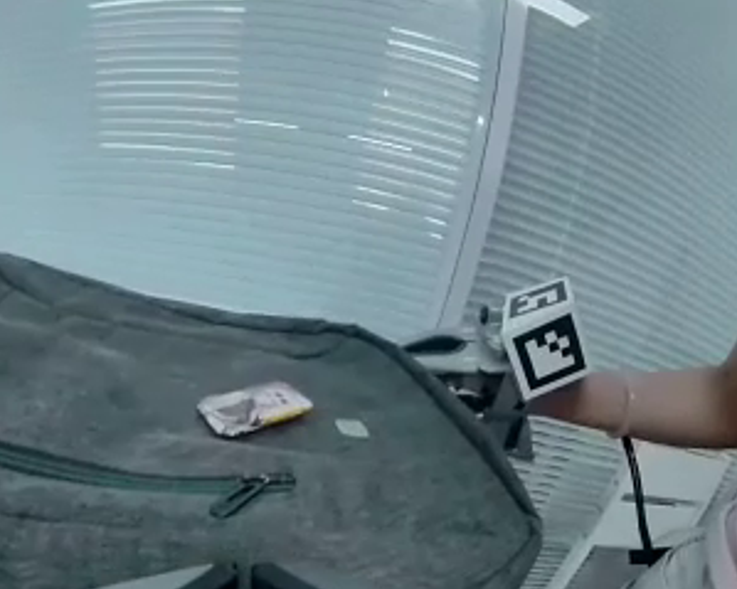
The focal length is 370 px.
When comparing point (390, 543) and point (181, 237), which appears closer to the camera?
point (390, 543)

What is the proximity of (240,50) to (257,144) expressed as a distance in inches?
6.25

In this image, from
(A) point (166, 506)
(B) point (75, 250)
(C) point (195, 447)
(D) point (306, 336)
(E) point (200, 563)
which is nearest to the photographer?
(E) point (200, 563)

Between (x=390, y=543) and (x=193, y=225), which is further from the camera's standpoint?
(x=193, y=225)

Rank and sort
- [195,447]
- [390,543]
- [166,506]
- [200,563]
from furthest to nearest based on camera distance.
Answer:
[195,447], [390,543], [166,506], [200,563]

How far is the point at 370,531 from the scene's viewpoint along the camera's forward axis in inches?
5.80

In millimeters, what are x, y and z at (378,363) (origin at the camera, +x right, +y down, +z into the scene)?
(10, 61, 337)

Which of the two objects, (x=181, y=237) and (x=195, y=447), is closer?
(x=195, y=447)

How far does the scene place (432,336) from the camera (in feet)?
1.31

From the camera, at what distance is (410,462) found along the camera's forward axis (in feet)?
0.72

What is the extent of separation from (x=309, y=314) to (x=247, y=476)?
1.607 ft

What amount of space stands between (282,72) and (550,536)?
1.07 meters

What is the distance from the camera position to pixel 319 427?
0.23m

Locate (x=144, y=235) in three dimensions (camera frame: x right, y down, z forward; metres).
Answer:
(-0.375, -0.119, 0.574)

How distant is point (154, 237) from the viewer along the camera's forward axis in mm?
577

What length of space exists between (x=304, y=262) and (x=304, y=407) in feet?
1.38

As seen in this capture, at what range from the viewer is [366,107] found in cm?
59.5

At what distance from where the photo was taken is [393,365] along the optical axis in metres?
0.33

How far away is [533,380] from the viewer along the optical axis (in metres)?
0.31

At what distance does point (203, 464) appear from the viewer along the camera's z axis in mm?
152

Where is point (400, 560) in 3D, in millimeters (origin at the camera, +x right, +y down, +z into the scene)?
(20, 109, 134)

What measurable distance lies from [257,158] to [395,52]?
0.908ft

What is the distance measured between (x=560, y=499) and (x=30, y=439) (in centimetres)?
94.0
